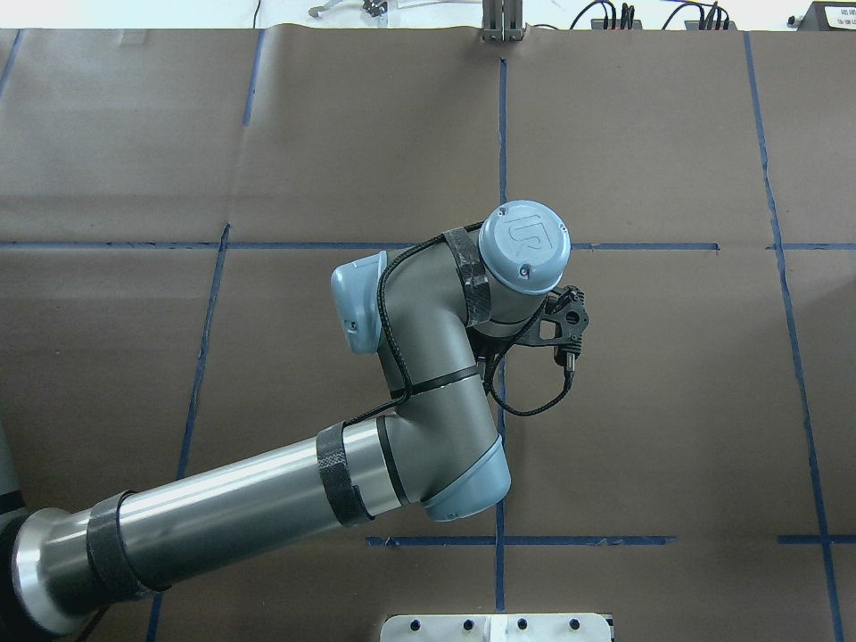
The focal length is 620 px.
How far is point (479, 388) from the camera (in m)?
0.507
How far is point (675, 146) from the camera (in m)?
0.970
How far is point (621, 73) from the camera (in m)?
1.015
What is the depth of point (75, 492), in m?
0.768
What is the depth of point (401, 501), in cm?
49.3
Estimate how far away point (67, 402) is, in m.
0.817
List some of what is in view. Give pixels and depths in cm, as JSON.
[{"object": "black cables on power strip", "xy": [719, 20], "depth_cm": 113.1}]
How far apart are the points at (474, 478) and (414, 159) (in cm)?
60.3
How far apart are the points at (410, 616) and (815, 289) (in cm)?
68.5
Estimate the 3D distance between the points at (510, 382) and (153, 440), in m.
0.460
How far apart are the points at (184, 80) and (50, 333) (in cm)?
43.9
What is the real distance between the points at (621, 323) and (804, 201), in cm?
34.7
